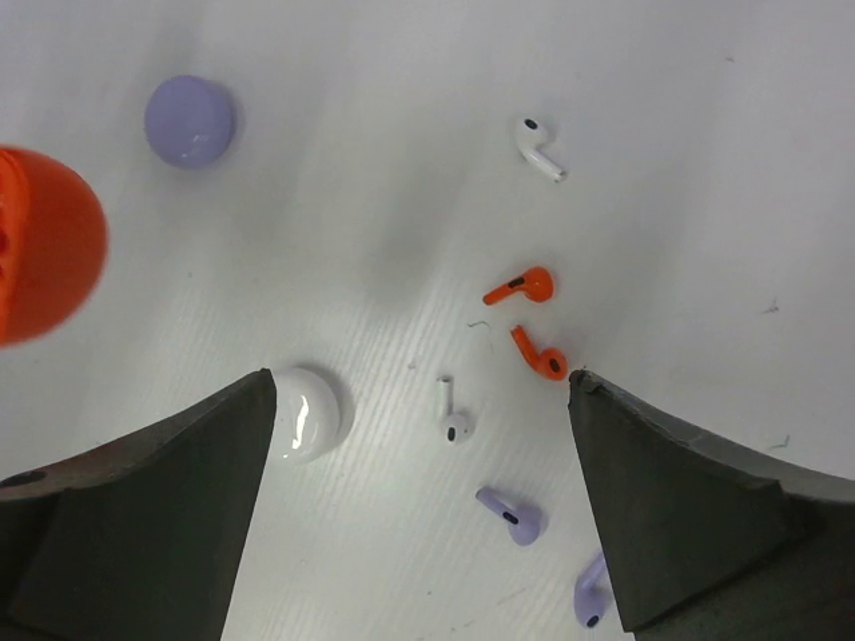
If a spotlight sweeping sideways lit the white round disc near (x=305, y=410) first and then the white earbud near (x=448, y=414), which way was it moving, left or right? Answer: Right
If the wrist camera rolled 180 degrees about its lens axis, on which side of the white earbud near (x=448, y=414) would the purple disc near (x=191, y=120) appear, left or right? Answer: Right
Which side edge, right or left, would the purple disc near (x=191, y=120) leave the frame through if it took the longest horizontal path out? Answer: Right
